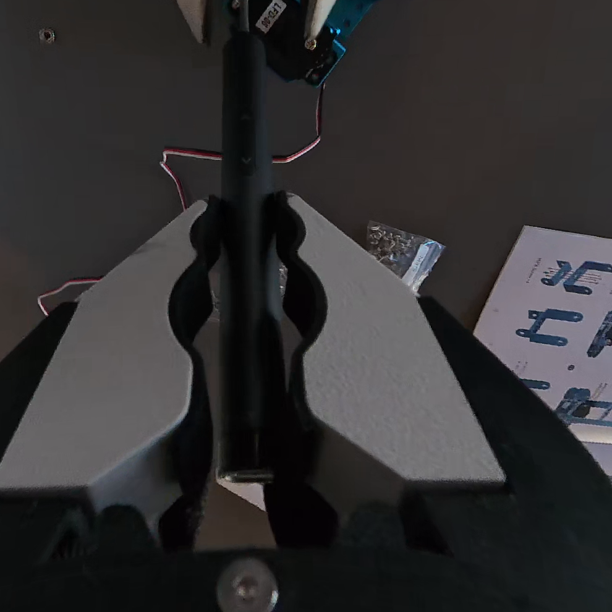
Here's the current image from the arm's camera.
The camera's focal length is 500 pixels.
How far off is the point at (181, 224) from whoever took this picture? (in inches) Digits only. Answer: 4.5
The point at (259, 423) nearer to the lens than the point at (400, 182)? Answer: Yes
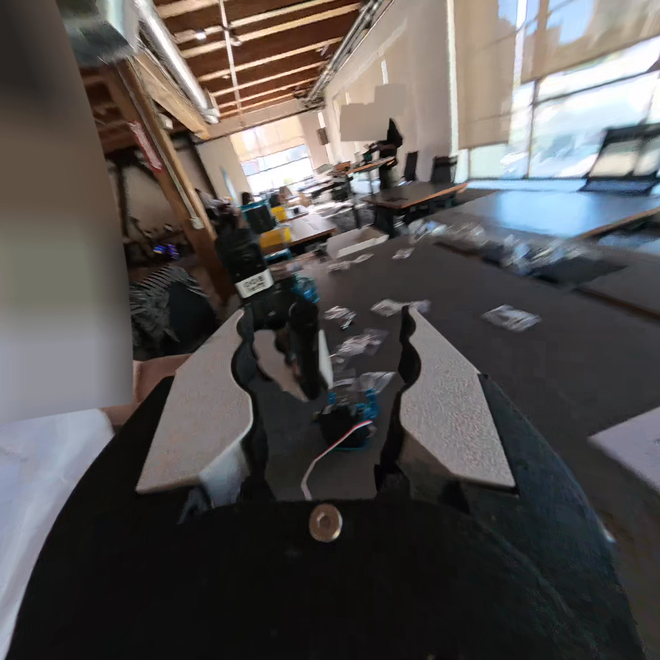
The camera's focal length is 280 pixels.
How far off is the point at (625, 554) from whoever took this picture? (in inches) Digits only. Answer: 7.0
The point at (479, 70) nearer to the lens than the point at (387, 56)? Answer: Yes
